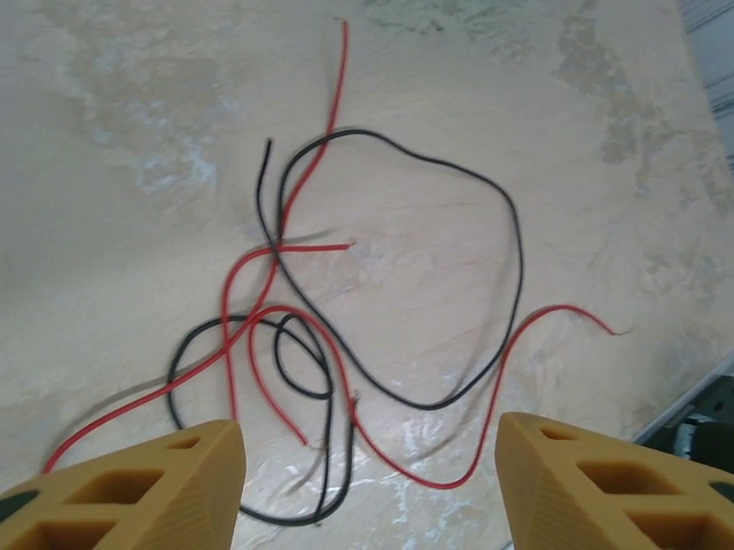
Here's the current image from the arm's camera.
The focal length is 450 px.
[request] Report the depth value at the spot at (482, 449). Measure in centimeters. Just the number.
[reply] 31.0
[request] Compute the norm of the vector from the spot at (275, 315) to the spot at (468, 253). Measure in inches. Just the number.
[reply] 5.9
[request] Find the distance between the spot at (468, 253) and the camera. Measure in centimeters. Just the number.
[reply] 32.9
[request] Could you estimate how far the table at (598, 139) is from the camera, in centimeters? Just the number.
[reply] 41.3
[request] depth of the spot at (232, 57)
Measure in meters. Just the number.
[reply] 0.268
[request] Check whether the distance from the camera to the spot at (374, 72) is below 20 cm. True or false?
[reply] false
